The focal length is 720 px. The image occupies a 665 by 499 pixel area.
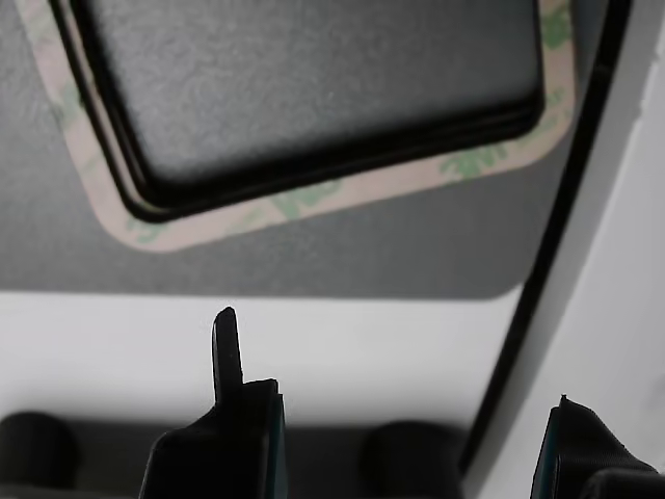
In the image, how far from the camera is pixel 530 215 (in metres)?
0.263

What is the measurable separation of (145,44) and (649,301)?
261 mm

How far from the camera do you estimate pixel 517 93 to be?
0.221 m

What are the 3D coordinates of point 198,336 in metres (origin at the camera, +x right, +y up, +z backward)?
(-0.059, -0.028, -0.284)

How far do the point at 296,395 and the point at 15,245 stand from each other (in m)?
0.141

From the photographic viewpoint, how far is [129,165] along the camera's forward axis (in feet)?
0.725

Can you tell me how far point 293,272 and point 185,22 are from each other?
0.104 m

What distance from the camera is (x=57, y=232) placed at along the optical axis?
0.797 feet

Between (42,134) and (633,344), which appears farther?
(633,344)

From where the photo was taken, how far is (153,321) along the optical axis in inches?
10.91

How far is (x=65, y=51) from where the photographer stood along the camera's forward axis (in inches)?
7.48

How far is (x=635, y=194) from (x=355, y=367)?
143 millimetres

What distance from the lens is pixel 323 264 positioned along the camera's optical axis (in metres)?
0.266

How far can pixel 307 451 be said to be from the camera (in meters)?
0.340

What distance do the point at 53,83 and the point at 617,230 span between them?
23.6 cm

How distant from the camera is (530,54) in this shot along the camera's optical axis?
213 mm

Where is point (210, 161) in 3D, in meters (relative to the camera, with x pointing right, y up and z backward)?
(-0.044, 0.034, -0.231)

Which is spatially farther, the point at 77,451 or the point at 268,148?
the point at 77,451

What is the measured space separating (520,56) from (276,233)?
0.346 ft

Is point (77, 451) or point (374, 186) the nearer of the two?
point (374, 186)

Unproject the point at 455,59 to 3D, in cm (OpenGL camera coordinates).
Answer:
(3.5, 6.5, -21.4)
